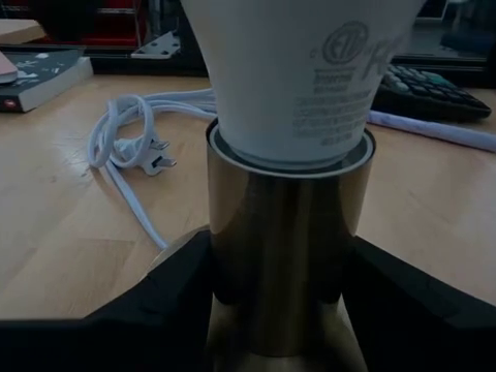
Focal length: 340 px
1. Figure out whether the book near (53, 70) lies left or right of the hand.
Pretty sure it's left.
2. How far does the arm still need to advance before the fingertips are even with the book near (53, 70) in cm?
26.7cm from the fingertips.
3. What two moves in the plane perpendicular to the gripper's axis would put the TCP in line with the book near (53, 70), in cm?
Shift 21.0cm left and 5.3cm up.
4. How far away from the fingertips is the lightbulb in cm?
Around 6.9cm to the lightbulb.
